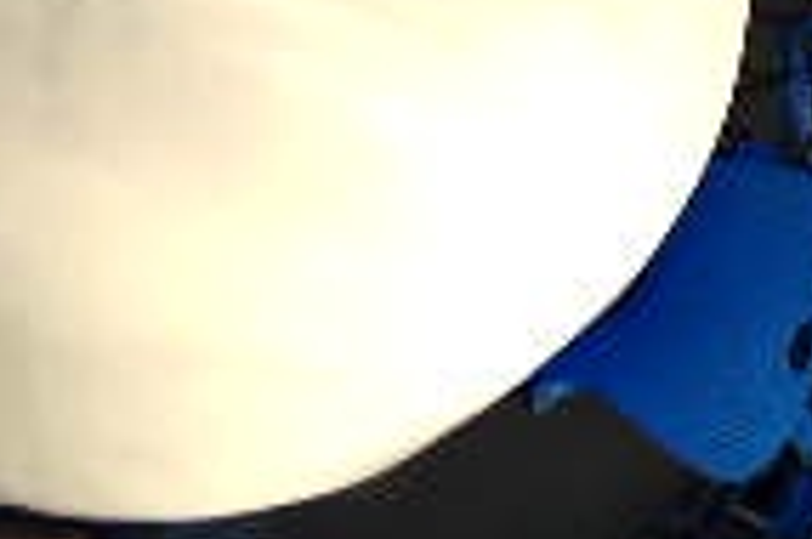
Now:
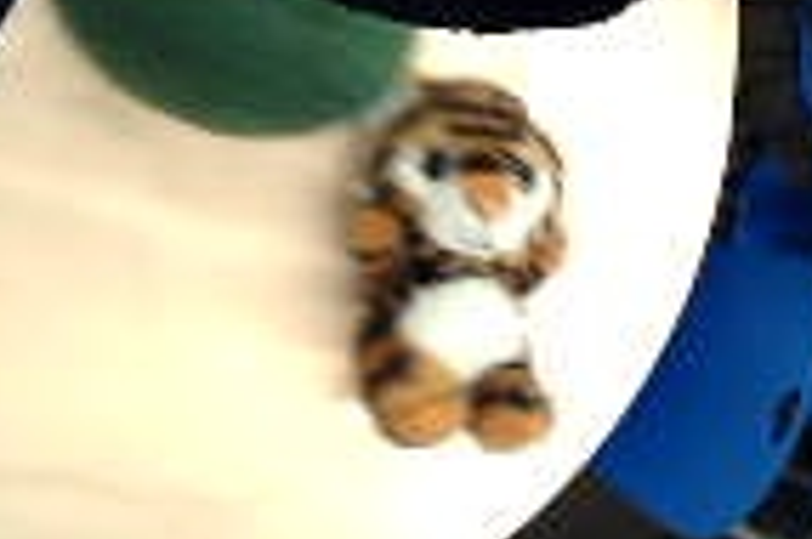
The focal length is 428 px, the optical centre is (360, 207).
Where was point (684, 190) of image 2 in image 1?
out of view
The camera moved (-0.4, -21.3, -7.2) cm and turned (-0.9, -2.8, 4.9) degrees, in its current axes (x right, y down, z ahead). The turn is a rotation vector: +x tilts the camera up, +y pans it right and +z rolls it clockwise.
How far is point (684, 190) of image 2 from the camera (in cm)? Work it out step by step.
In image 1: out of view, so can't triangulate
Depth ≈ 31.6 cm
